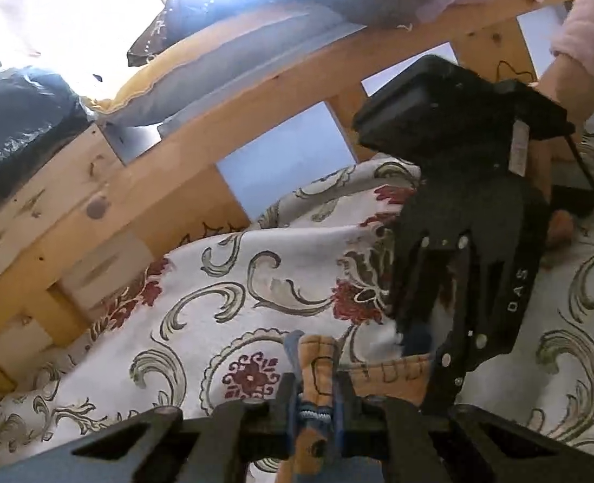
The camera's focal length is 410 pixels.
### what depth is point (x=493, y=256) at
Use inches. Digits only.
6.3

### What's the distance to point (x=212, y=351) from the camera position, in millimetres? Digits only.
283

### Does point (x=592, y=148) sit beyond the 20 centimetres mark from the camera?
Yep.

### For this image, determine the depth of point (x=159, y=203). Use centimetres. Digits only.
44.4

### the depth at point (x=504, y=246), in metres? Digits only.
0.155

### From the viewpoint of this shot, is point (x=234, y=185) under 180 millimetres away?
Nope.

